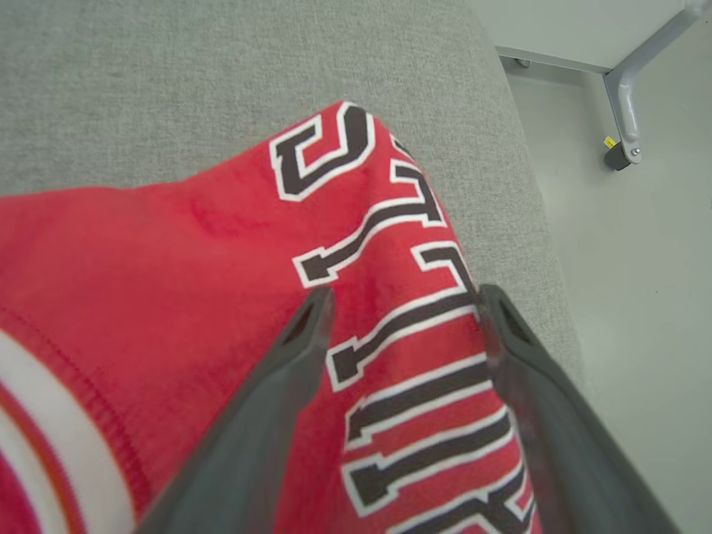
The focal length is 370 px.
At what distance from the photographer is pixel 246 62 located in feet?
0.47

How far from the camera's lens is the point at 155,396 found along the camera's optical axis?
0.328ft

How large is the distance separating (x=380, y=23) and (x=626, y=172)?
77.2cm

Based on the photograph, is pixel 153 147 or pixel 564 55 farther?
pixel 564 55

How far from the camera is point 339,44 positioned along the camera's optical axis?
0.523 feet

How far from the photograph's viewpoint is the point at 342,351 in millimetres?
110

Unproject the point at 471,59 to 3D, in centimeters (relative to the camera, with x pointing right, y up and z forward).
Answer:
(6.1, 11.0, 18.7)

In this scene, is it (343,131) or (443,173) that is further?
(443,173)

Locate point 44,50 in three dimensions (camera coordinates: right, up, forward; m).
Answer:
(-0.101, 0.071, 0.122)

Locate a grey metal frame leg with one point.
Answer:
(622,90)

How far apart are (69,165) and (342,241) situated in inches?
3.39

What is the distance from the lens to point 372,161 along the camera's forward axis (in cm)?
12.1

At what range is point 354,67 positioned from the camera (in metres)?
0.16

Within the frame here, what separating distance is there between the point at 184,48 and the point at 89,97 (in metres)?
0.04

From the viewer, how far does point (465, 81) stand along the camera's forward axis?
0.594 ft

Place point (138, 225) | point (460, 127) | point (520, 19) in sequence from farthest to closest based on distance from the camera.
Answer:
point (520, 19) → point (460, 127) → point (138, 225)

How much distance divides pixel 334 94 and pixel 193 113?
55mm

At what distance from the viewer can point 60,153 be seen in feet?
0.38
